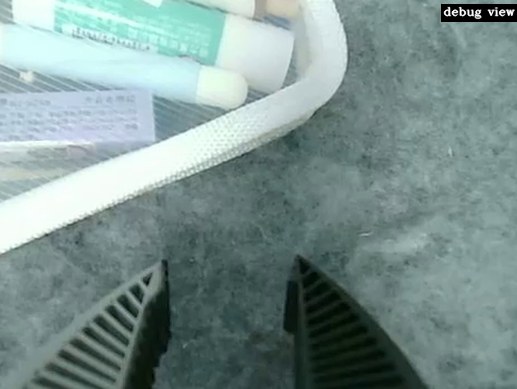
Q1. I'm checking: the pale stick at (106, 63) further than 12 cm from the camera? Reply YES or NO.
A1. YES

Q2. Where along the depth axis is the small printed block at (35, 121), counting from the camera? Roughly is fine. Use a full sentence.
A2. The camera is separated from the small printed block at (35, 121) by 15 cm.

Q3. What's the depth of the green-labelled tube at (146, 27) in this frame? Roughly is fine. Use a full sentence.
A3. The distance between the lens and the green-labelled tube at (146, 27) is 16 cm.

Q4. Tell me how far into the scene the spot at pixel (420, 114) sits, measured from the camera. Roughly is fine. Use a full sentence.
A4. From the look of it, the spot at pixel (420, 114) is 17 cm from the camera.

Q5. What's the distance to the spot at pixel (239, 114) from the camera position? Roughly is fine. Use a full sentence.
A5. From where the picture was taken, the spot at pixel (239, 114) is about 15 cm away.

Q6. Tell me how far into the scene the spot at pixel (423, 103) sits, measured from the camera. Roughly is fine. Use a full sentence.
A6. The spot at pixel (423, 103) lies at roughly 17 cm from the camera.

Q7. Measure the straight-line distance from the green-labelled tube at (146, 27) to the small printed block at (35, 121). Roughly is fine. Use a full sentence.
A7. The 3D distance between the green-labelled tube at (146, 27) and the small printed block at (35, 121) comes to 5 cm.

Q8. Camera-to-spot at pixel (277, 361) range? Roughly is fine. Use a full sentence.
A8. The range from the camera to the spot at pixel (277, 361) is 15 cm.

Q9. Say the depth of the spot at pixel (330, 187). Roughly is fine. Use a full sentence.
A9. Along the camera's viewing axis, the spot at pixel (330, 187) is 17 cm out.

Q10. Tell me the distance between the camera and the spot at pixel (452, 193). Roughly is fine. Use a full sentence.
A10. The camera sees the spot at pixel (452, 193) at a depth of 17 cm.

